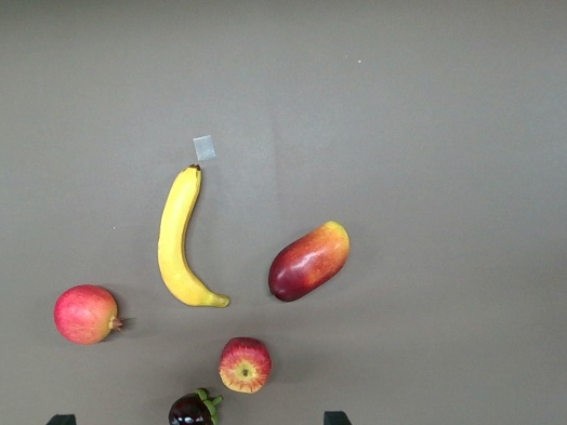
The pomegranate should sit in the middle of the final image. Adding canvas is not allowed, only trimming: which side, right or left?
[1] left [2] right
2
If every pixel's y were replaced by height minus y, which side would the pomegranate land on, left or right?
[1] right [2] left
2
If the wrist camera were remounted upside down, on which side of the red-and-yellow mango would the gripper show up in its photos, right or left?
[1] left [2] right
2
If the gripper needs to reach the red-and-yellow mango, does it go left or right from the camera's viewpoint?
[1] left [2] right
2
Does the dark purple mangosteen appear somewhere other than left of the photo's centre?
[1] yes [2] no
2
